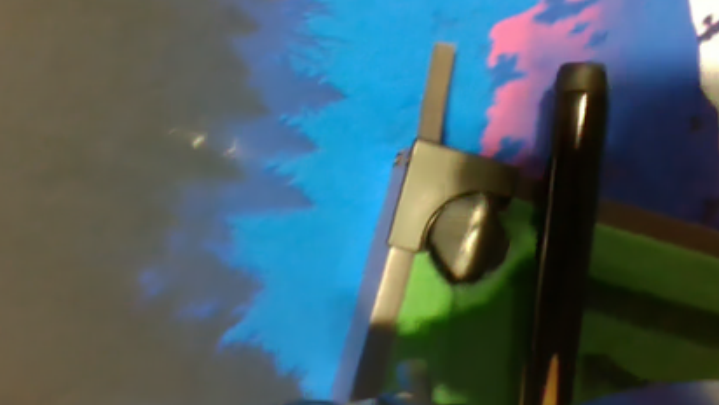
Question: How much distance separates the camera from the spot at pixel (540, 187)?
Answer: about 27.7 centimetres

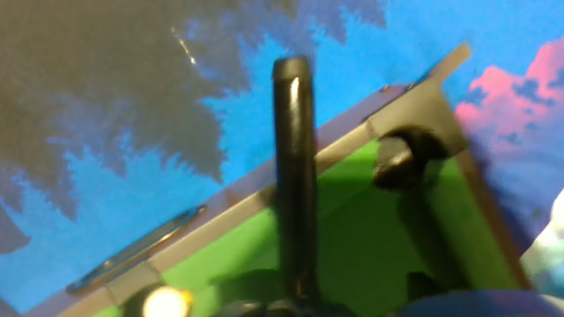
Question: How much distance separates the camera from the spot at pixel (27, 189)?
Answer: about 29.0 centimetres

